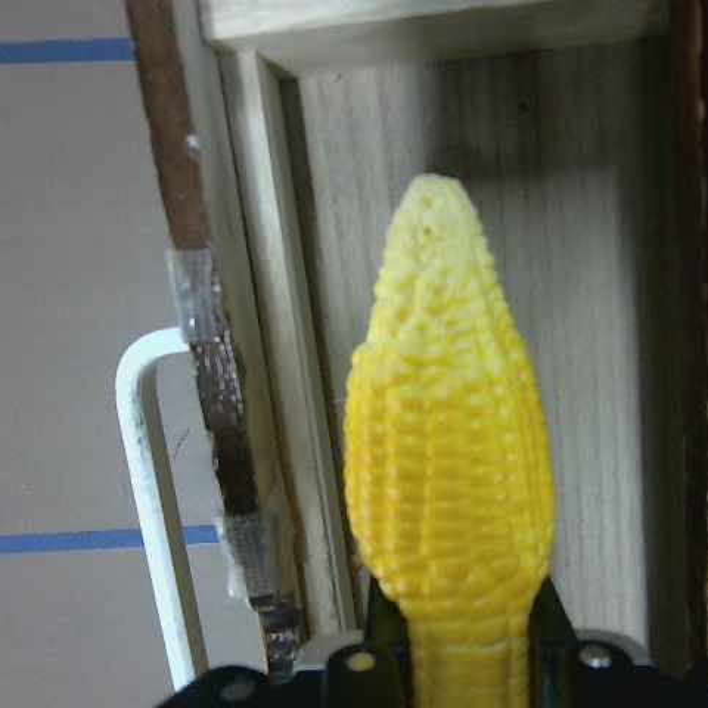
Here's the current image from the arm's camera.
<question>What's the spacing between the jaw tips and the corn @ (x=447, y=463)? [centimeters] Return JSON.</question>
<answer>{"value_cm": 4.6}</answer>
